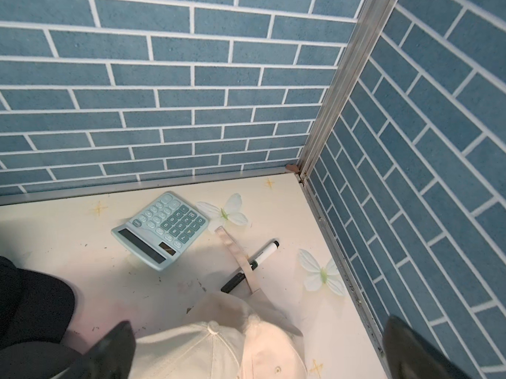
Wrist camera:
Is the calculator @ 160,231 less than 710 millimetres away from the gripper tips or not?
yes

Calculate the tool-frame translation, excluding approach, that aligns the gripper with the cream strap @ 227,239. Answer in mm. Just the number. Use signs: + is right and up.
(-56, -248)

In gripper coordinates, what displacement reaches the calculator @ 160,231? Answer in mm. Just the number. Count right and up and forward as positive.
(-183, -209, 339)

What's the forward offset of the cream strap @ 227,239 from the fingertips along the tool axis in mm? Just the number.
367

